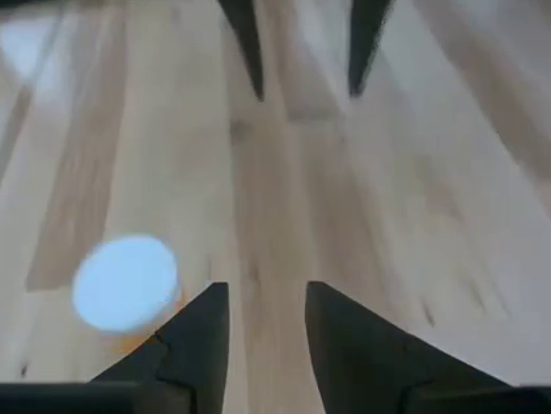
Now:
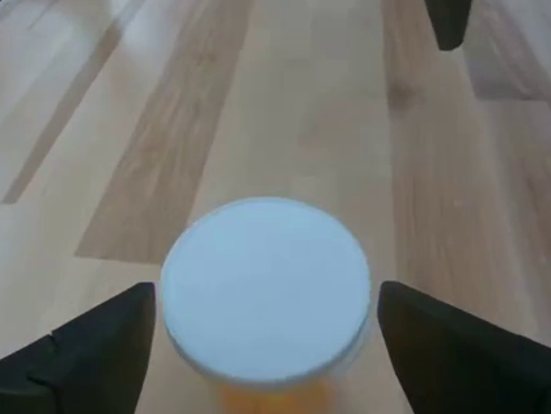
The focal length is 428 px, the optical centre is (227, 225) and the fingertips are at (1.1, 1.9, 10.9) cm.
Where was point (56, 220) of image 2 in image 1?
[6, 269]
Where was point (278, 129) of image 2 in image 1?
[155, 171]
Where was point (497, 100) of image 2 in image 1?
[301, 122]
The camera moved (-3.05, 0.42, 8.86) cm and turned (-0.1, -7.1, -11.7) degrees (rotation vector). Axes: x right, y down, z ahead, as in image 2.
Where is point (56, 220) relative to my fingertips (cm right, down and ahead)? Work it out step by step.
Match in image 1: (6, 269)
Lens distortion: small
Corrected for the turn = (6, 269) rotated by (0.1, 7.1, 11.7) degrees = (65, 228)
Shift in x = 65 - 56 = 9 px, too small to triangulate
Depth by eye ≈ 19.9 cm
Right of the camera = (x - centre x) * depth / focal length = (56 - 227) * 19.9 / 428 = -8.0 cm
Down from the camera = (y - centre y) * depth / focal length = (220 - 225) * 19.9 / 428 = -0.2 cm
Offset = (right, down, depth) - fingertips = (-8.0, -0.2, 19.9) - (1.1, 1.9, 10.9) = (-9.1, -2.1, 9.0) cm
Would the fingertips close on that exact spot? no
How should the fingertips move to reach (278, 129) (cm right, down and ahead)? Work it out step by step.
Match in image 1: (155, 171)
Lens distortion: small
Corrected for the turn = (155, 171) rotated by (0.1, 7.1, 11.7) degrees = (221, 163)
Shift in x = 221 - 278 = -57 px
Pixels from centre = 221 - 227 = -6 px
Depth = (focal length * move right - pixels from centre * move ahead) / shift = (428 * (-3.05) - (-6) * 8.86) / (-57) = (-1305.4 - (-53.16)) / (-57) = -1252.24 / (-57) = 22.0 cm
Right of the camera = (x - centre x) * depth / focal length = (278 - 227) * 22.0 / 428 = 2.6 cm
Down from the camera = (y - centre y) * depth / focal length = (129 - 225) * 22.0 / 428 = -4.9 cm
Offset = (right, down, depth) - fingertips = (2.6, -4.9, 22.0) - (1.1, 1.9, 10.9) = (1.5, -6.8, 11.1) cm
Would the fingertips close on that exact spot? no
